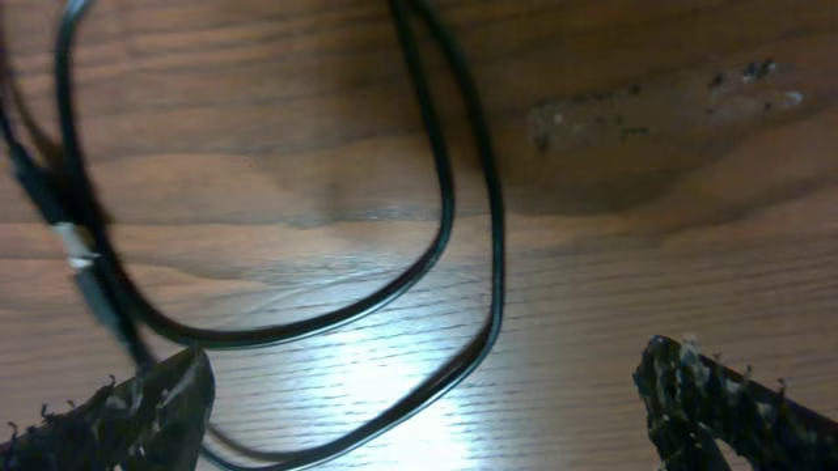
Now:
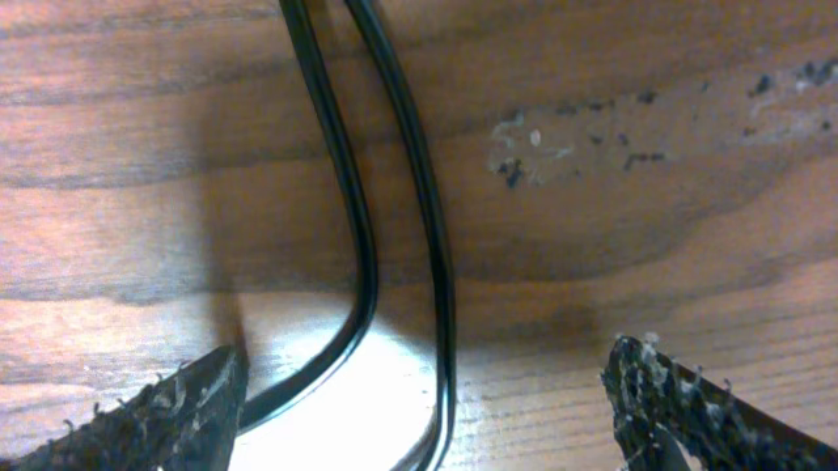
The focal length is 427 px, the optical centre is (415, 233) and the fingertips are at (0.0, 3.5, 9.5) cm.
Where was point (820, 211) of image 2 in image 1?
[769, 168]
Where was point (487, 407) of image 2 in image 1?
[527, 308]
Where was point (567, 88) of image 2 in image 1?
[579, 84]
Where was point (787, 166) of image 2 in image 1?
[741, 136]
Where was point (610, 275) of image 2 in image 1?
[613, 212]
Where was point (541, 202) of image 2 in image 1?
[562, 161]
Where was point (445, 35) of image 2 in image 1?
[500, 53]
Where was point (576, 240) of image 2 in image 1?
[588, 187]
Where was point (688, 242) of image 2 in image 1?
[669, 190]
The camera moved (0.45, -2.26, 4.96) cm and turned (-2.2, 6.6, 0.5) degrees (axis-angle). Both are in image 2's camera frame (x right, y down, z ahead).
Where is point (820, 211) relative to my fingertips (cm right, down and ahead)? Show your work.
In image 1: (769, 168)
Lens distortion: small
With the camera's turn undone = (769, 168) rotated by (2.2, -6.6, -0.5) degrees = (694, 154)
Disparity in x = 694 − 820 = -126 px
Pixels from centre = 694 − 415 = 279 px
Depth = (focal length × move right − pixels from centre × move ahead) / disparity = (427 × 0.45 − 279 × 4.96) / (-126) = (192.15 − 1383.84) / (-126) = -1191.69 / (-126) = 9.5 cm
Right of the camera = (x − centre x) × depth / focal length = (820 − 415) × 9.5 / 427 = 9.0 cm
Down from the camera = (y − centre y) × depth / focal length = (211 − 233) × 9.5 / 427 = -0.5 cm
From the fingertips = (right, down, depth) − fingertips = (9.0, -0.5, 9.5) − (0.0, 3.5, 9.5) = (9.0, -4.0, 0.0) cm
Between the fingers? no
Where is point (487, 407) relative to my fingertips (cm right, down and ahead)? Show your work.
In image 1: (527, 308)
Lens distortion: small
With the camera's turn undone = (527, 308) rotated by (2.2, -6.6, -0.5) degrees = (476, 289)
Disparity in y = 289 − 407 = -118 px
Pixels from centre = 289 − 233 = 56 px
Depth = (focal length × move down − pixels from centre × move ahead) / disparity = (427 × (-2.26) − 56 × 4.96) / (-118) = (-965.02 − 277.76) / (-118) = -1242.78 / (-118) = 10.5 cm
Right of the camera = (x − centre x) × depth / focal length = (487 − 415) × 10.5 / 427 = 1.8 cm
Down from the camera = (y − centre y) × depth / focal length = (407 − 233) × 10.5 / 427 = 4.3 cm
From the fingertips = (right, down, depth) − fingertips = (1.8, 4.3, 10.5) − (0.0, 3.5, 9.5) = (1.8, 0.8, 1.0) cm
Between the fingers? maybe
